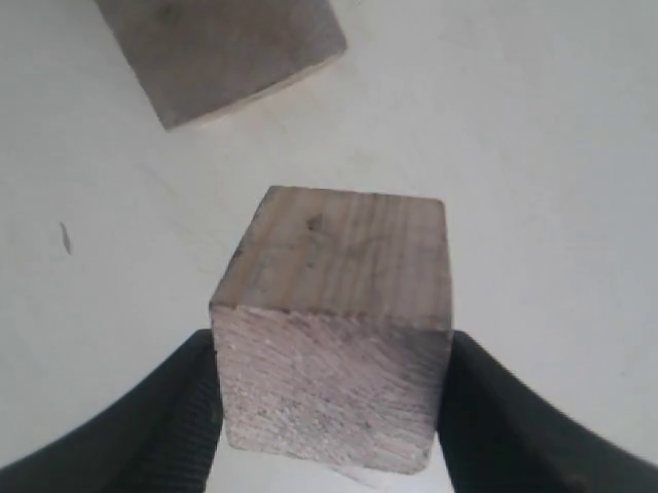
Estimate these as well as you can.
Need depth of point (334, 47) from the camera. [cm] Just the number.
14.7
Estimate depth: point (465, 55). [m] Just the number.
0.204
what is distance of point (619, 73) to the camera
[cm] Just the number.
20.9
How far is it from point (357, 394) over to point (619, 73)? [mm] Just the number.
190
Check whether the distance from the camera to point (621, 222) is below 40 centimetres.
yes
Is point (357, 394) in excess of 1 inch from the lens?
yes
